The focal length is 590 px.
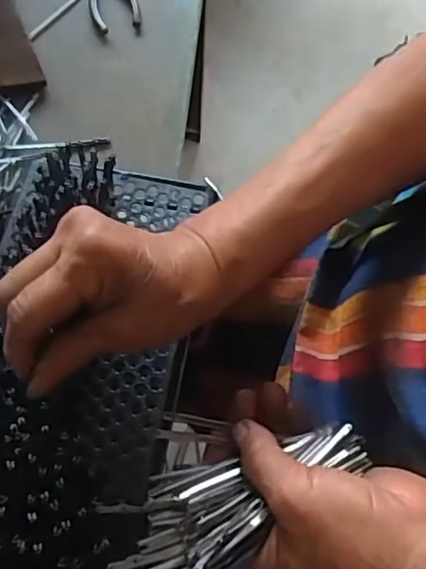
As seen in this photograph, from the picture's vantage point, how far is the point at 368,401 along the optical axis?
1.229ft

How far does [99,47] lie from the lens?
580mm

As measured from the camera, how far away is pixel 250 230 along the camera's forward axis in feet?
1.02

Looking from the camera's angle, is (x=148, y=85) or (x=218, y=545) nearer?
(x=218, y=545)

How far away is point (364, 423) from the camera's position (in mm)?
376

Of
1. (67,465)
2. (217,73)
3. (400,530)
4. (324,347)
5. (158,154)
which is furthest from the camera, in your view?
(217,73)

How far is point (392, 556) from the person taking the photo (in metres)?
0.26

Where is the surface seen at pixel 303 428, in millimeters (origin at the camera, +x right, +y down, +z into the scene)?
(52, 82, 351)

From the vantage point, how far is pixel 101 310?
278 millimetres

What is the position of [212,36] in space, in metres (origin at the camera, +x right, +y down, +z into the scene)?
(-0.001, -0.524, 1.191)

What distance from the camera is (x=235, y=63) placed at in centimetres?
119.5

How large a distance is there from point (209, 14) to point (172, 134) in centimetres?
77.5

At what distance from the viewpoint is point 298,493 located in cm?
27.8

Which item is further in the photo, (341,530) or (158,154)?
(158,154)

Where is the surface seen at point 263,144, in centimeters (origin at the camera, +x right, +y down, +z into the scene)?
(10.0, -27.6, 113.9)

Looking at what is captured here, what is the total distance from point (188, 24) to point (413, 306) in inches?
16.37

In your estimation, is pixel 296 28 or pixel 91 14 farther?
pixel 296 28

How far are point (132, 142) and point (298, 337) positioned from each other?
250 millimetres

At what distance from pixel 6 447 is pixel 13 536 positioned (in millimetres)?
44

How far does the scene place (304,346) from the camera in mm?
430

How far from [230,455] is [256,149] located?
885 millimetres

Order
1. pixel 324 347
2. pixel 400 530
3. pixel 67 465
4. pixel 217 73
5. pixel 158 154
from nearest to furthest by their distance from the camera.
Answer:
pixel 400 530 < pixel 67 465 < pixel 324 347 < pixel 158 154 < pixel 217 73

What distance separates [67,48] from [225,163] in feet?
1.89
